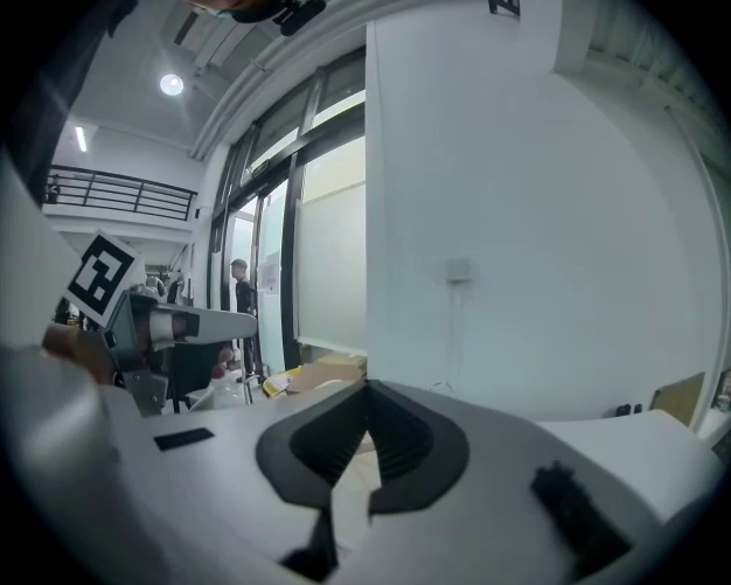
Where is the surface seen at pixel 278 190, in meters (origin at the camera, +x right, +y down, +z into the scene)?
(-1.139, -1.325, 1.985)

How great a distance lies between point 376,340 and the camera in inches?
28.67

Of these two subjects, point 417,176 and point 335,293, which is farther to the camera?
point 335,293

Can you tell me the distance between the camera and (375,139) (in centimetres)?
74.0

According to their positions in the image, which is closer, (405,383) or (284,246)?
(405,383)

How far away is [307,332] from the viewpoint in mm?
1466

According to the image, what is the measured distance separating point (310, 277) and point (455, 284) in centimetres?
115.9

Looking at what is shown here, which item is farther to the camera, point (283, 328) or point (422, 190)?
point (283, 328)

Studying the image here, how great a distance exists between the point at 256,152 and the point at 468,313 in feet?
12.247

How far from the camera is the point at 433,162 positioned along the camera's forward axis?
24.40 inches

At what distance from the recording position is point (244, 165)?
2.221 meters

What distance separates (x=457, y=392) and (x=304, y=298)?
1300mm

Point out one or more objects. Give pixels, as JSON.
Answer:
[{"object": "windows", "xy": [271, 273]}]

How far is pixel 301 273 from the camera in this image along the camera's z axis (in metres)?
1.488

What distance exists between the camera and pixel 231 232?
2.290 meters

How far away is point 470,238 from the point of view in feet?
1.876

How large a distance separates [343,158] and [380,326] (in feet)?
4.891

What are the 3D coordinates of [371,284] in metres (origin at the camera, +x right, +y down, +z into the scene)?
(0.027, -0.034, 0.736)
